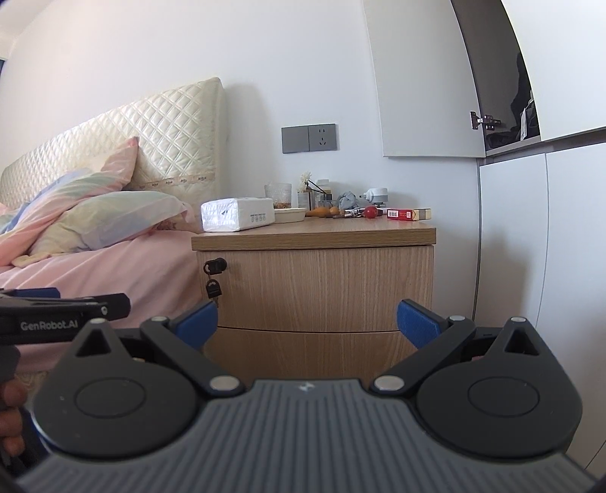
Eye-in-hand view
> what's the real distance the surface at <441, 12> to the surface at <228, 81>
80.4 centimetres.
> Measure the surface at <283, 401> to the surface at <297, 242>, straight line.
37.4 centimetres.
> How far off is the surface at <366, 219> from the surface at <154, 346>?
59.1 centimetres.
> please estimate depth for the surface at <128, 256>
45.6 centimetres.
